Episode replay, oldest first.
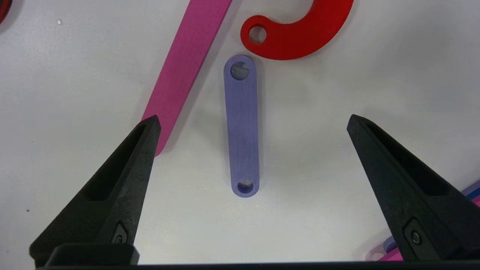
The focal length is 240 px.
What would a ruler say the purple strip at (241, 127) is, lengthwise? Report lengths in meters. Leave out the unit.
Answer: 0.088
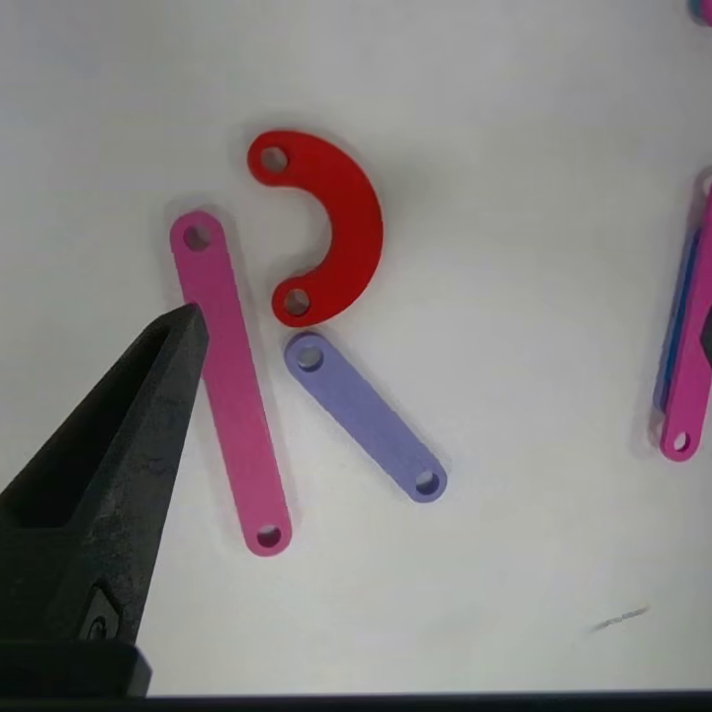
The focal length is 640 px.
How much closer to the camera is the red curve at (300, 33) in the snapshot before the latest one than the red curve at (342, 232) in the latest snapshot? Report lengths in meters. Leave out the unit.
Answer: 0.105
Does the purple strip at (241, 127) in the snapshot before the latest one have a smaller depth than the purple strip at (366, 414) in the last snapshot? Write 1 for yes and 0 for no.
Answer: 1
